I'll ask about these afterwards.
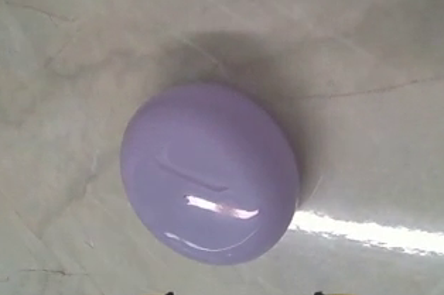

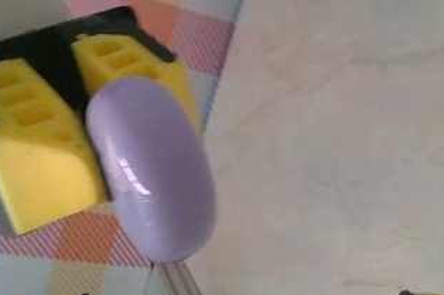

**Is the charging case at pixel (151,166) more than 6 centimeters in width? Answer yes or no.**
No

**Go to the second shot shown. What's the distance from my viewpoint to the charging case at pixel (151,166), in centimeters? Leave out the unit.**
13.3

